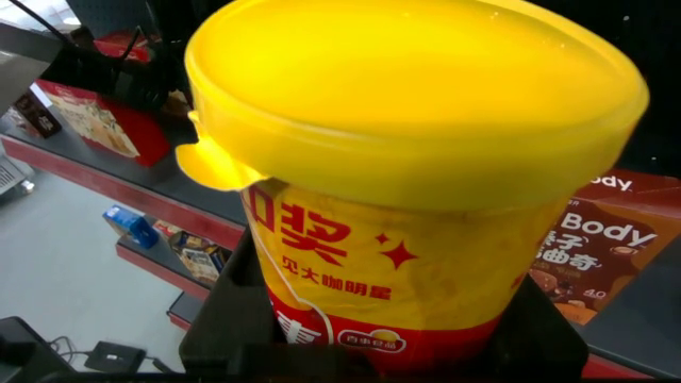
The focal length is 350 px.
1. how far away is the point at (655, 284) from the camera in this shot
(in centimetres) Format: JSON
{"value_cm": 36.2}
2. Of the point at (122, 217) and the point at (120, 316), which has the smaller depth? Format: JSON
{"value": "point at (122, 217)"}
3. Of the point at (607, 332) and the point at (62, 305), which is a longer way from the camera? Format: JSON
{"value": "point at (62, 305)"}
4. Can you measure the point at (120, 316) to the point at (122, 217), in centimetres? Format: JSON
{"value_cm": 76.1}
5. What's the z-distance of the point at (65, 320) from the camera, in centimetres? Format: JSON
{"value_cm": 144.1}
6. Guess how far the point at (644, 327) is from the lens. (in centimetres) Format: JSON
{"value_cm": 34.1}
